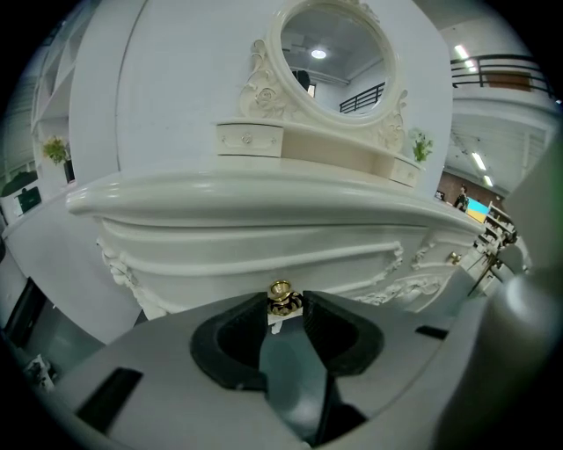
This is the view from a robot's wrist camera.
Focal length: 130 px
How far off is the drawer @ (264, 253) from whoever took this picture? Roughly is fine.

10 cm

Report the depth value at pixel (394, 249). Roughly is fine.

13 cm

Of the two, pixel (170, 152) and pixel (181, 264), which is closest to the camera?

pixel (181, 264)

